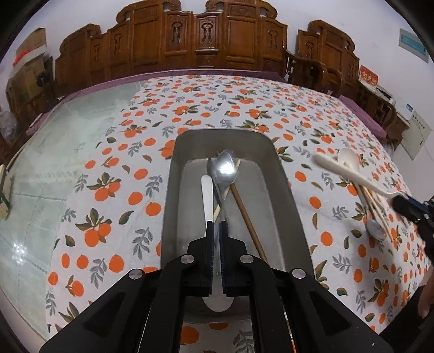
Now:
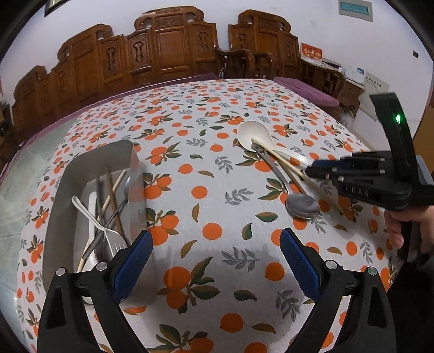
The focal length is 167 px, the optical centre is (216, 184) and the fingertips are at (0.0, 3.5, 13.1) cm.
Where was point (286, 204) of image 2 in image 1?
[367, 226]
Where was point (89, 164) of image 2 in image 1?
[203, 142]
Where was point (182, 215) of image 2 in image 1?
[306, 221]
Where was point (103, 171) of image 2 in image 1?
[213, 153]
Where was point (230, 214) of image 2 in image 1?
[336, 227]
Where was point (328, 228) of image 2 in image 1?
[384, 250]
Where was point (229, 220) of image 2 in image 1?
[336, 232]
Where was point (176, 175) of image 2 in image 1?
[293, 180]
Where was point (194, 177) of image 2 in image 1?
[309, 186]
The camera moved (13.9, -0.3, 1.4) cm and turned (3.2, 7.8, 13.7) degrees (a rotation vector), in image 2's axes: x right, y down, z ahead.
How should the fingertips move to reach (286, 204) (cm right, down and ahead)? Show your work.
In image 1: (367, 226)
Lens distortion: too large to triangulate
Depth by eye ≈ 19.6 cm
Right of the camera ≈ 8.8 cm
Down from the camera ≈ 2.5 cm
Offset = (right, down, depth) − fingertips = (8.8, 2.5, 19.6) − (0.0, 3.5, 13.1) = (8.8, -1.0, 6.5) cm
Is that point where the fingertips would close? no
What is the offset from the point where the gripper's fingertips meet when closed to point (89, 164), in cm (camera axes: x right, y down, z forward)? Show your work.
In image 1: (203, 142)
Lens distortion: too large to triangulate
Depth by eye ≈ 20.5 cm
Right of the camera ≈ -19.8 cm
Down from the camera ≈ -3.1 cm
Offset = (right, down, depth) − fingertips = (-19.8, -3.1, 20.5) − (0.0, 3.5, 13.1) = (-19.8, -6.6, 7.4) cm
Is that point where the fingertips would close? no
